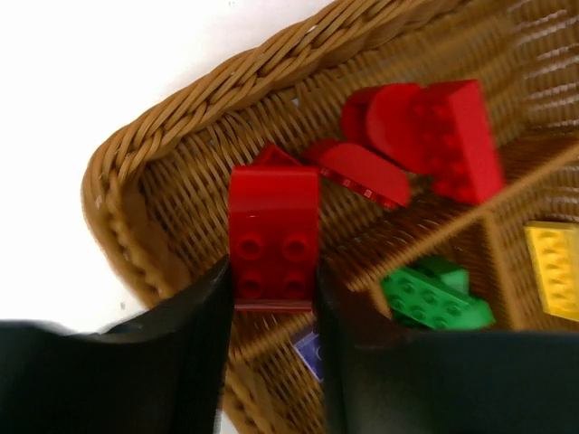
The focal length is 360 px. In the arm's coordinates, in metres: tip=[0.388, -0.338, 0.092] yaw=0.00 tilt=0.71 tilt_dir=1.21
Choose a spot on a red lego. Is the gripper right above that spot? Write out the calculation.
Red lego: pixel (274, 201)
Going straight down, the gripper lands at: (274, 261)
Error right in the image ≈ -0.004 m
Error up in the image ≈ 0.029 m
Image right, in the arm's axes = (cos(yaw), sin(yaw)) = (cos(0.00), sin(0.00)) = (1.000, 0.000)
Image up, in the arm's axes = (-sin(yaw), cos(yaw)) = (0.000, 1.000)
Move = error right · image right + error up · image up = -0.004 · (1.000, 0.000) + 0.029 · (0.000, 1.000) = (-0.004, 0.029) m
New position = tip + move = (0.388, -0.338) + (-0.004, 0.029) = (0.384, -0.309) m
Distance to move = √((-0.004)² + 0.029²) = 0.029 m
Lined up (within 0.02 m)? 0.029 ≥ 0.02, so no
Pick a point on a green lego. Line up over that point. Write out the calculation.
Green lego: pixel (437, 267)
Going straight down, the gripper lands at: (274, 261)
Error right in the image ≈ 0.130 m
Error up in the image ≈ -0.035 m
Image right, in the arm's axes = (cos(yaw), sin(yaw)) = (cos(0.00), sin(0.00)) = (1.000, 0.000)
Image up, in the arm's axes = (-sin(yaw), cos(yaw)) = (0.000, 1.000)
Move = error right · image right + error up · image up = 0.130 · (1.000, 0.000) + (-0.035) · (0.000, 1.000) = (0.130, -0.035) m
New position = tip + move = (0.388, -0.338) + (0.130, -0.035) = (0.518, -0.373) m
Distance to move = √(0.130² + (-0.035)²) = 0.135 m
Lined up before moving (within 0.02 m)? 0.135 ≥ 0.02, so no
